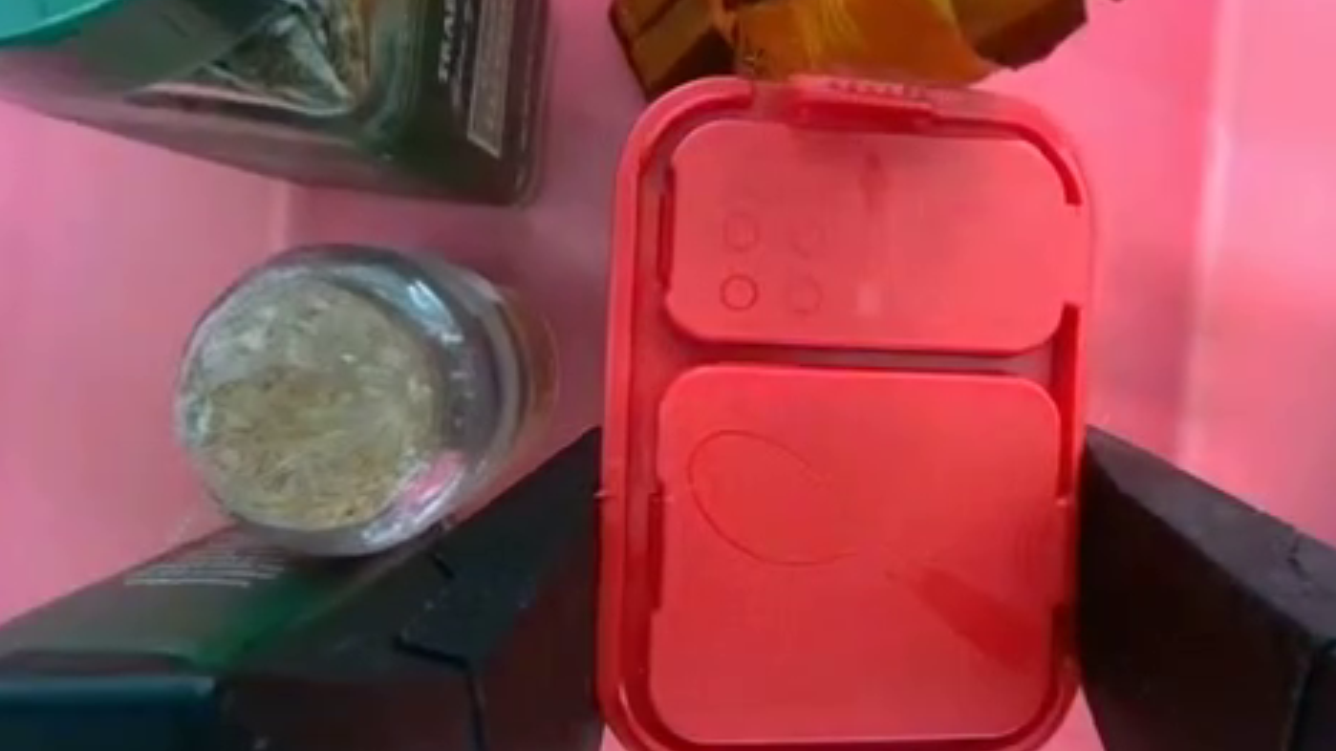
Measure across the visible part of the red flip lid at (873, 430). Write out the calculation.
Physical span ≈ 4.4 cm
Edge pixels: (609, 421), (1078, 438)
Span in pixels = √((1078 - 609)² + (438 - 421)²) = 469 px
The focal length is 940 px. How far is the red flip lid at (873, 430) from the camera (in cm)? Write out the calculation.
Distance = focal length × physical span / span in pixels = 940 × 4.4 / 469 = 8.8 cm
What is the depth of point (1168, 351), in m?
0.17
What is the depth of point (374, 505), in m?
0.11
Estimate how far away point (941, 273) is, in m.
0.09
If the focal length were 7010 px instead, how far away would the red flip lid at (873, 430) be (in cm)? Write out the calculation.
Distance = focal length × physical span / span in pixels = 7010 × 4.4 / 469 = 65.8 cm
